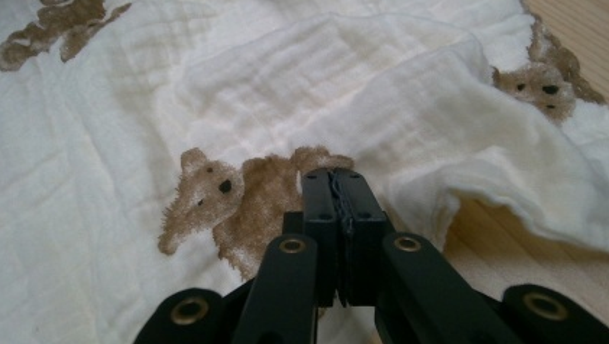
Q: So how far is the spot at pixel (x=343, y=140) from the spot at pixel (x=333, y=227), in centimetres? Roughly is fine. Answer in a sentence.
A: The spot at pixel (x=333, y=227) lies at a distance from the spot at pixel (x=343, y=140) of about 3cm.
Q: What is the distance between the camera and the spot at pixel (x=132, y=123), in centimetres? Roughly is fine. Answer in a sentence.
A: From the viewpoint of this photo, the spot at pixel (x=132, y=123) is 14cm away.
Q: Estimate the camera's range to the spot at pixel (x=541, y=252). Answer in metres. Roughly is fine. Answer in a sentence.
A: The distance between the lens and the spot at pixel (x=541, y=252) is 0.10m.
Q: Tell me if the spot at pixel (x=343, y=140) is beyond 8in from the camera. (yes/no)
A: No
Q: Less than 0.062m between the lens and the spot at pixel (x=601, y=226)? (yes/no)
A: No
